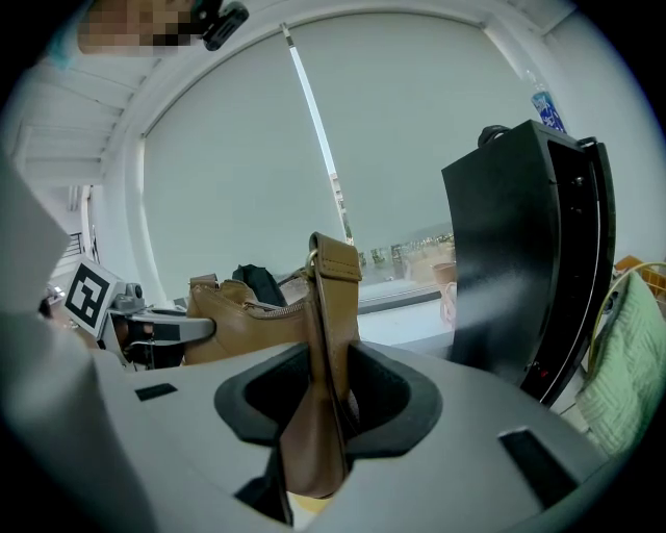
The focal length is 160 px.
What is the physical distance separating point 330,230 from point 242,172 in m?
0.621

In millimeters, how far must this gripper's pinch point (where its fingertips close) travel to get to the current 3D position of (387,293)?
953

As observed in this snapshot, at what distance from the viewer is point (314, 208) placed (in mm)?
779

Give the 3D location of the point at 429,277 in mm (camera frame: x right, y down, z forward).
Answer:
(642, 87, 944)

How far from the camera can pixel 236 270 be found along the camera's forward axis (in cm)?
84.1

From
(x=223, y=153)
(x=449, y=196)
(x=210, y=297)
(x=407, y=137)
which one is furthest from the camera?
(x=223, y=153)

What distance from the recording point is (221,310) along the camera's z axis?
0.152 m

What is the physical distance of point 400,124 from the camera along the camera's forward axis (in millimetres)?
591

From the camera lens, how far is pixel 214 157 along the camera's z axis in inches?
29.40

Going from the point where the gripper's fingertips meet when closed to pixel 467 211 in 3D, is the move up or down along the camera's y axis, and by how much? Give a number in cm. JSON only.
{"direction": "up", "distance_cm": 20.9}

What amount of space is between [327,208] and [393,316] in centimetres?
69.8

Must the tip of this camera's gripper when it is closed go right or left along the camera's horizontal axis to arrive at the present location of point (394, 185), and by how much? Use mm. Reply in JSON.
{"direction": "right", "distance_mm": 307}

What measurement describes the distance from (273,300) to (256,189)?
0.622 metres

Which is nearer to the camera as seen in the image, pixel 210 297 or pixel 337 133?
pixel 210 297

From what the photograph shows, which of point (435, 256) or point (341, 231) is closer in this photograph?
point (341, 231)

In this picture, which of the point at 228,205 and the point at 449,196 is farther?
the point at 228,205

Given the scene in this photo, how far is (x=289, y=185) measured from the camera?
75.8 centimetres

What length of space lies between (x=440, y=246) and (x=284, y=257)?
3.180ft

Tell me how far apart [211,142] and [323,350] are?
1324 millimetres

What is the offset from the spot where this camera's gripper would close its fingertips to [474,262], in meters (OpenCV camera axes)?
(0.447, -0.058, 0.284)

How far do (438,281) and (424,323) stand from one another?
0.226 m

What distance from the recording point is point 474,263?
39.1 centimetres

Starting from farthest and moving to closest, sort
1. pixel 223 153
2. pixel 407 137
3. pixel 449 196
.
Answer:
pixel 223 153, pixel 407 137, pixel 449 196

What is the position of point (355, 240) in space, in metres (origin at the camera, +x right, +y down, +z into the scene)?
(0.114, -0.116, 0.769)

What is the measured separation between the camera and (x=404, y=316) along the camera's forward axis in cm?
81.1

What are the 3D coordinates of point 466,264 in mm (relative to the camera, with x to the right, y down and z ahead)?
(447, 2, 429)

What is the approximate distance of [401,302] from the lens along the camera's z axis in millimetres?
912
